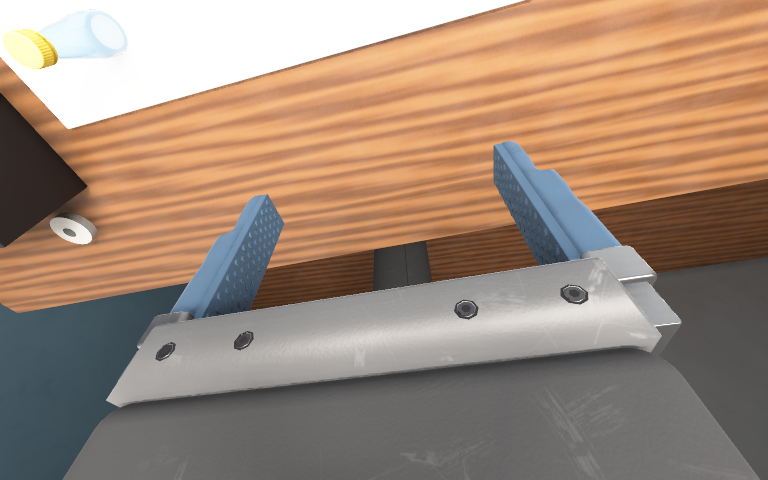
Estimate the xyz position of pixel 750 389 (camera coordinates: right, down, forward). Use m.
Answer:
(1.419, 0.579, 1.178)

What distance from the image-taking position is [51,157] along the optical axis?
0.36 meters

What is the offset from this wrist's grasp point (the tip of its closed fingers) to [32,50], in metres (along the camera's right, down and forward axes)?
(-0.250, -0.110, 0.066)

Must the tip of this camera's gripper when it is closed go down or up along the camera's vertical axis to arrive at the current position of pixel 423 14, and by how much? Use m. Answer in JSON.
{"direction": "up", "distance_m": 0.180}

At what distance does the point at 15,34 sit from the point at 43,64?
19 millimetres

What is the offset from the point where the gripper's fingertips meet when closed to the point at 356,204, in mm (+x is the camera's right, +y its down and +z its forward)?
(-36, -23, 272)

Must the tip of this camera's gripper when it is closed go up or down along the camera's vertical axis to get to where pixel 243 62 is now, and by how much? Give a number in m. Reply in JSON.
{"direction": "up", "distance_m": 0.151}

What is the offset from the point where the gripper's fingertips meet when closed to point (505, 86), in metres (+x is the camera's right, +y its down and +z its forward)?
(0.132, -0.138, 0.173)

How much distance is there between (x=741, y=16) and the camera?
28.6 centimetres

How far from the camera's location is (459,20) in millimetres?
287

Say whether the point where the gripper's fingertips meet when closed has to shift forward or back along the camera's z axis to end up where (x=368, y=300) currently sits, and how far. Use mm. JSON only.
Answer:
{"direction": "back", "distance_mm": 82}

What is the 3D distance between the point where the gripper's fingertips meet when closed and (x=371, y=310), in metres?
0.09

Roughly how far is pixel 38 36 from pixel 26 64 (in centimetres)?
2.3

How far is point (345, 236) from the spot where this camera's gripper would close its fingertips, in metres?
0.32

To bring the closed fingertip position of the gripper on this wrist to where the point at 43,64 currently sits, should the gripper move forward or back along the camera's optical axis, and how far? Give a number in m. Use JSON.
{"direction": "forward", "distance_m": 0.072}

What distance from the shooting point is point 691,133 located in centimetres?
36.1

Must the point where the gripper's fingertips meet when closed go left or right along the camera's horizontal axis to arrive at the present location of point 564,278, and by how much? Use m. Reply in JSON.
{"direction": "right", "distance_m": 0.040}

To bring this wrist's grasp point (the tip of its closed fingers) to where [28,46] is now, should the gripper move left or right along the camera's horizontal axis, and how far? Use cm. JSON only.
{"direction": "left", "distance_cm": 25.1}

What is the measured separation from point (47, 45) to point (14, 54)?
22mm

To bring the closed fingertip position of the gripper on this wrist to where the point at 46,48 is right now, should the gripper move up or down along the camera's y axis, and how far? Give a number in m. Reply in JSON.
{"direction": "up", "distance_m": 0.114}
